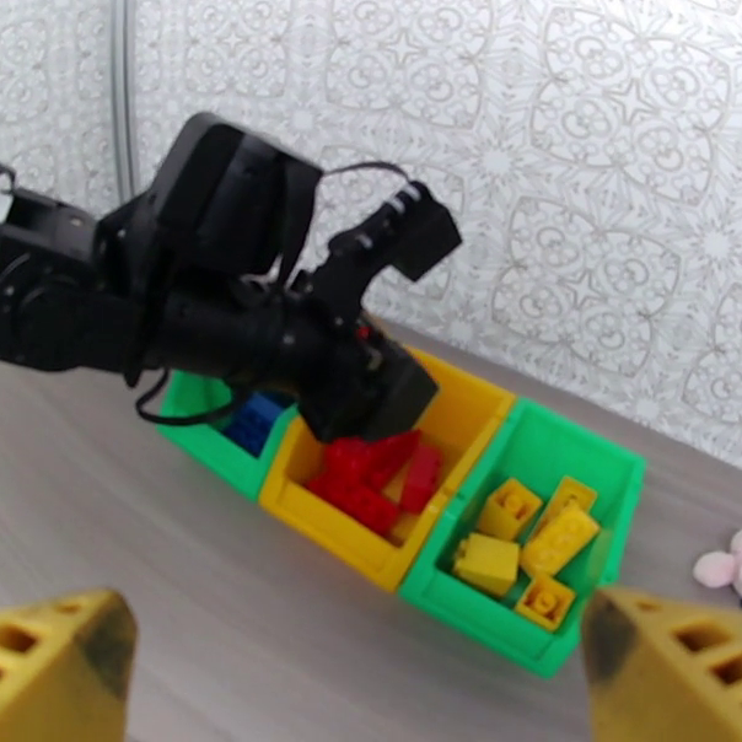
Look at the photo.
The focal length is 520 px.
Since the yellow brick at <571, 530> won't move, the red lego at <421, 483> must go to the right in the image to meet it.
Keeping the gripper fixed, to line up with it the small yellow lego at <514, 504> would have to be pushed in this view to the left.
